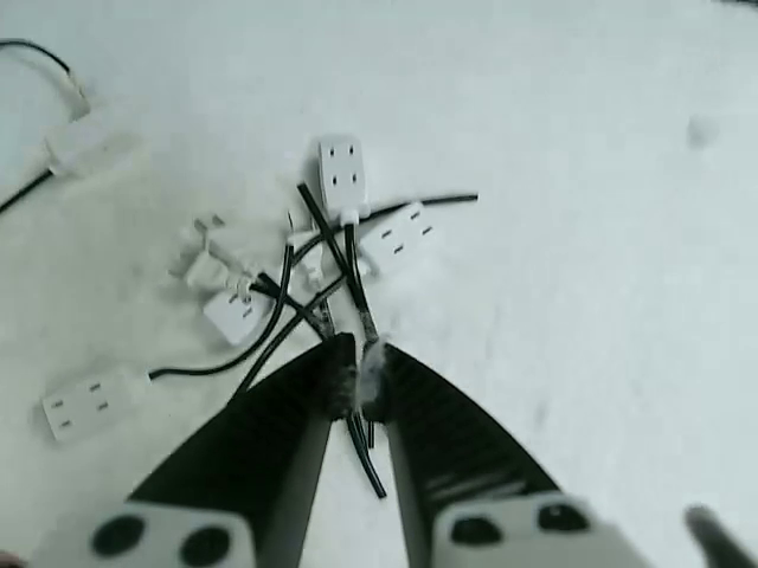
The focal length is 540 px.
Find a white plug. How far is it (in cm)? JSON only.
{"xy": [340, 154], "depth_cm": 35.6}
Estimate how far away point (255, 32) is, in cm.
38.7
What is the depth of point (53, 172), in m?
0.355
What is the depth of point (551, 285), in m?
0.342
